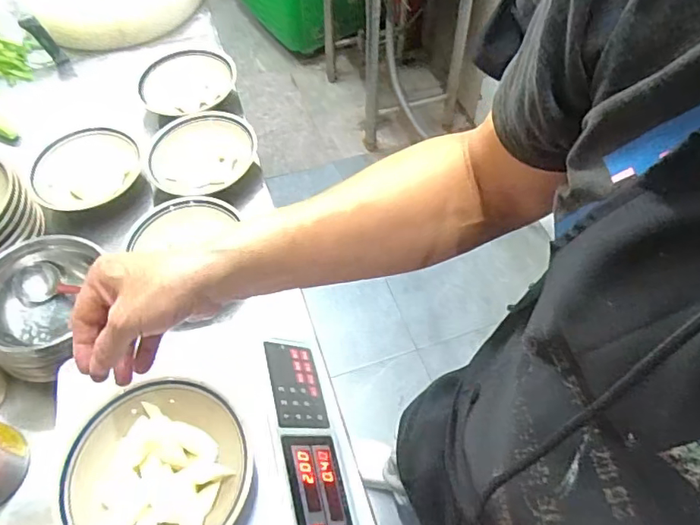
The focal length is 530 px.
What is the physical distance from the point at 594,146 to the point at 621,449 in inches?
6.08

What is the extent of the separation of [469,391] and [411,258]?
140mm

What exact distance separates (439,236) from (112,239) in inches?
26.45

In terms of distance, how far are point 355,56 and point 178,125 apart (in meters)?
1.52

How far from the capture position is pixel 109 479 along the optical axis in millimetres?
546

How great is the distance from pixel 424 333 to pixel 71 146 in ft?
3.53

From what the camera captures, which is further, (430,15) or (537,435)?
(430,15)

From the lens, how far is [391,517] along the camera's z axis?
54.47 inches

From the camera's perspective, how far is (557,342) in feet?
1.00

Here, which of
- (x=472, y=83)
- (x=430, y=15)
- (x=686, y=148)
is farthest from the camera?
(x=472, y=83)

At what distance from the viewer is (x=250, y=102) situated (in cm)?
218.1

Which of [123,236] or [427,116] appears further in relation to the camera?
[427,116]

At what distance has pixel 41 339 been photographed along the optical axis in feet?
2.34

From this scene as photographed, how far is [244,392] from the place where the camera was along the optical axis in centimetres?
64.7

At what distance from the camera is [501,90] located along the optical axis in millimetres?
340

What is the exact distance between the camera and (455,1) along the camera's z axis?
1800mm

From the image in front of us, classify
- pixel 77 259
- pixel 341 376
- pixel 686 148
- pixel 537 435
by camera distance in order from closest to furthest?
pixel 686 148, pixel 537 435, pixel 77 259, pixel 341 376

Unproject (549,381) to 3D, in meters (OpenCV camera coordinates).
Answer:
(0.121, 0.072, 0.324)

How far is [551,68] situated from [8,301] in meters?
0.73

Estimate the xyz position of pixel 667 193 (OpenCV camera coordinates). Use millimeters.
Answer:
(128, -28, 215)

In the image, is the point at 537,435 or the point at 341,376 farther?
the point at 341,376

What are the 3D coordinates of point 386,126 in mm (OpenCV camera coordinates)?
(147, -555, 2176)

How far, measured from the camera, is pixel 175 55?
1.07 m
